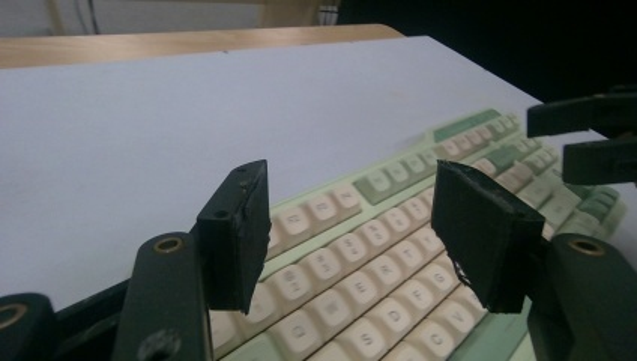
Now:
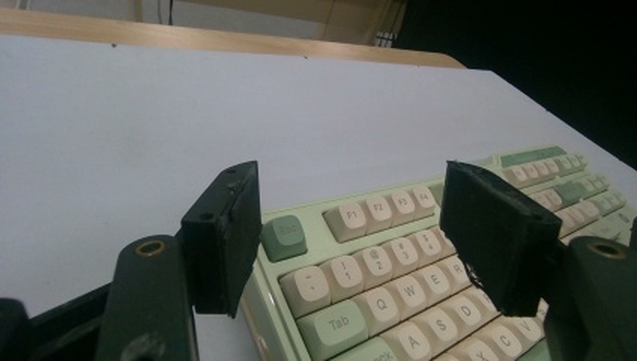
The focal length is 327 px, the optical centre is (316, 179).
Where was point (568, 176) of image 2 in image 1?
[501, 140]
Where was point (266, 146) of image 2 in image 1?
[180, 163]
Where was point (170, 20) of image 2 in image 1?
[94, 23]
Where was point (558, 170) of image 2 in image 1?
[491, 136]
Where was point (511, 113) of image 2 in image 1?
[449, 78]
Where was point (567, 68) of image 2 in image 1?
[503, 22]
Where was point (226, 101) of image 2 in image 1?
[132, 118]
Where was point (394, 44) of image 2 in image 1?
[339, 17]
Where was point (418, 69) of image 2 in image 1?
[351, 46]
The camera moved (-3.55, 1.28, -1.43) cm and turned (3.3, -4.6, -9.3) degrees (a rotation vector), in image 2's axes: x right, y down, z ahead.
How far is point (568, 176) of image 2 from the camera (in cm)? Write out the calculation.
Same point in image 1: (501, 140)
Lens distortion: small
Without the rotation = (501, 140) rotated by (-3.3, 4.6, 9.3) degrees = (539, 191)
Parallax in x = 539 - 568 = -29 px
Pixels from centre = 539 - 316 = 223 px
Depth = (focal length · move right - pixels from centre · move ahead) / parallax = (327 · (-3.55) - 223 · (-1.43)) / (-29) = (-1160.85 - (-318.89)) / (-29) = -841.96 / (-29) = 29.0 cm
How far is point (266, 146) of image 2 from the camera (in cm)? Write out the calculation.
Same point in image 1: (180, 163)
Lens distortion: small
Without the rotation = (180, 163) rotated by (-3.3, 4.6, 9.3) degrees = (213, 163)
Parallax in x = 213 - 266 = -53 px
Pixels from centre = 213 - 316 = -103 px
Depth = (focal length · move right - pixels from centre · move ahead) / parallax = (327 · (-3.55) - (-103) · (-1.43)) / (-53) = (-1160.85 - 147.29) / (-53) = -1308.14 / (-53) = 24.7 cm
